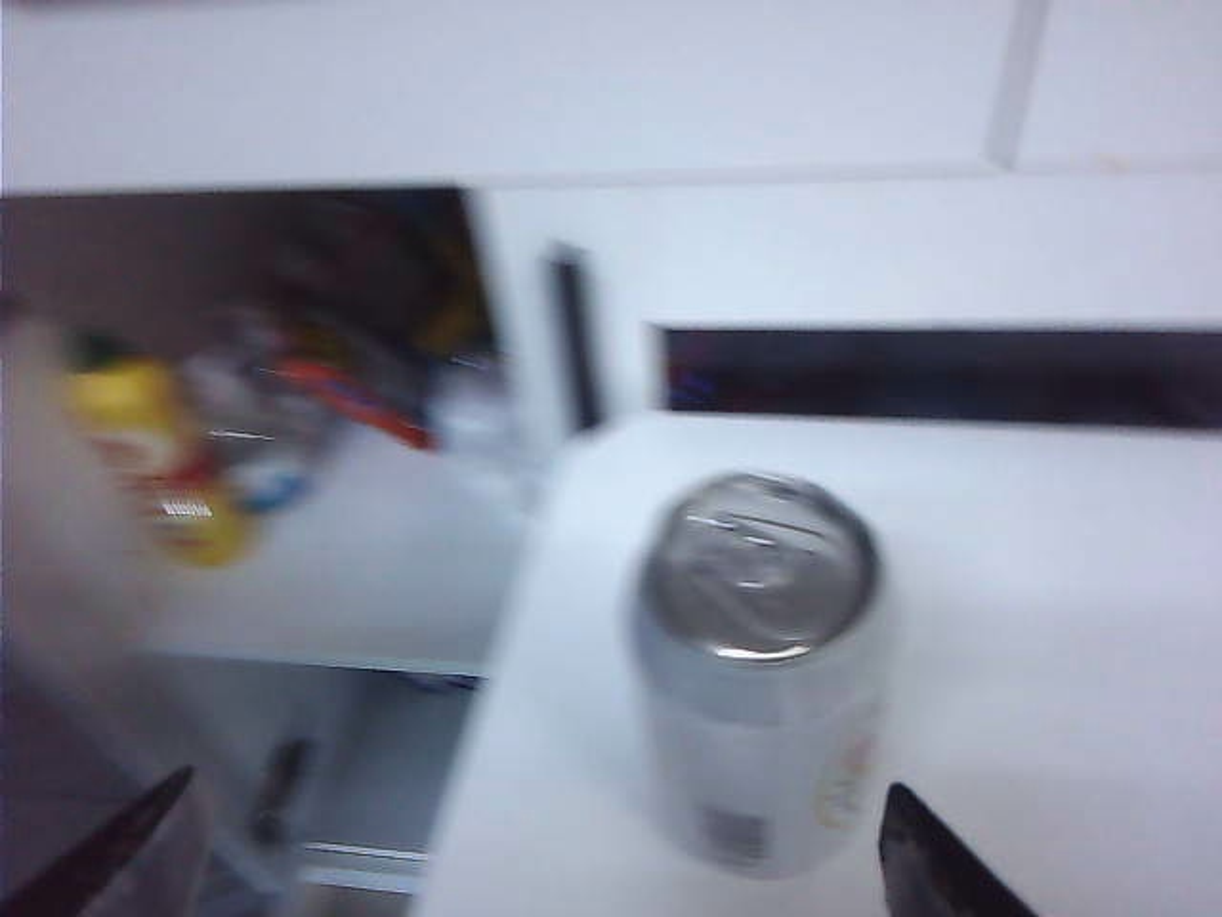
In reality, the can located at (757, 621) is 5 cm wide.
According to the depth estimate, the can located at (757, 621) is 18 cm from the camera.
